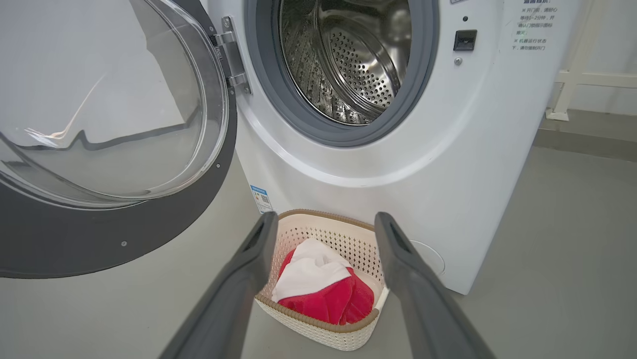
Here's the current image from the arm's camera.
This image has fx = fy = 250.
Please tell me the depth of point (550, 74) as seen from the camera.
24.7 cm

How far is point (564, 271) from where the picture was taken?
54.0 cm

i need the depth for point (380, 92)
74.6 cm

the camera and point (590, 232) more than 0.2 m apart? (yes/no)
Yes

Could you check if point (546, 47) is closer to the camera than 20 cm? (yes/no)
No

